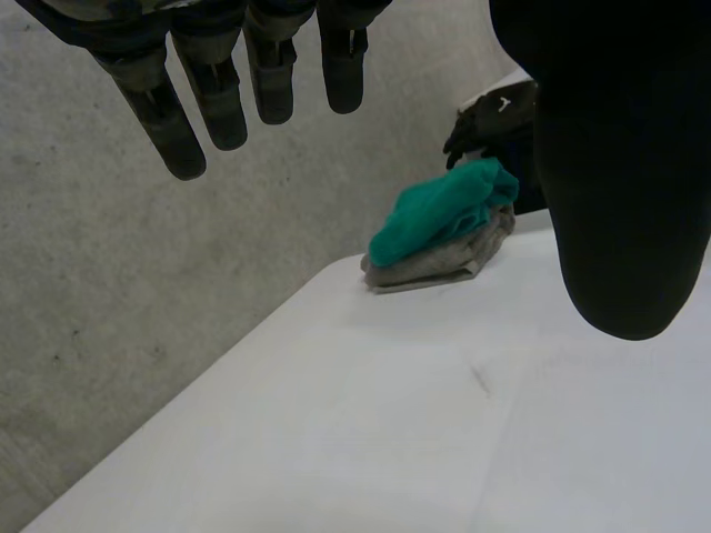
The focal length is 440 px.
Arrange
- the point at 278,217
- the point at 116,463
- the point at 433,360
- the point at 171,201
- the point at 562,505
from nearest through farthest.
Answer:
the point at 562,505
the point at 433,360
the point at 116,463
the point at 171,201
the point at 278,217

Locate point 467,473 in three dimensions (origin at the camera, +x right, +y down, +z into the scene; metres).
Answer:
(0.079, 0.145, 0.309)

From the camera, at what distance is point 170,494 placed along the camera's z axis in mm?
445

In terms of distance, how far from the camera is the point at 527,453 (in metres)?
0.302

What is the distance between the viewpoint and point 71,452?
1.887 ft

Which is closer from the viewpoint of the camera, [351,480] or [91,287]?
[351,480]

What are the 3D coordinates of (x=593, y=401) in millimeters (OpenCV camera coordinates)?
(174, 96, 317)

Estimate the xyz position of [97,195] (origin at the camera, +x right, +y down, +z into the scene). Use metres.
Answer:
(-0.387, -0.111, 0.646)

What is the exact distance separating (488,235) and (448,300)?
0.396ft

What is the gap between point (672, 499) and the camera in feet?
0.773

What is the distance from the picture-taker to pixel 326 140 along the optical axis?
1.063 meters

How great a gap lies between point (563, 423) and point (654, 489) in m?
0.072

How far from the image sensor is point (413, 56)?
1.468 metres

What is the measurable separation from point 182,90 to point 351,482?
723mm

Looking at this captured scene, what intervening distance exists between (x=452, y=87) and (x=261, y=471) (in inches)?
63.84

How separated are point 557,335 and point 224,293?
1.880 feet

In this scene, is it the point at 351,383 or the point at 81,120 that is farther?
the point at 81,120

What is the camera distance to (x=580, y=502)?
0.839 feet

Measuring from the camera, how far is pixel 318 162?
103.0 cm

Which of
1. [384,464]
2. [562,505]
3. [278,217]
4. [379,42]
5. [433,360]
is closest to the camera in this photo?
[562,505]

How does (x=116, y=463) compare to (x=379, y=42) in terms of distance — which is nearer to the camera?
(x=116, y=463)

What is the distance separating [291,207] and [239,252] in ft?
0.584

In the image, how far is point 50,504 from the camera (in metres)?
0.550
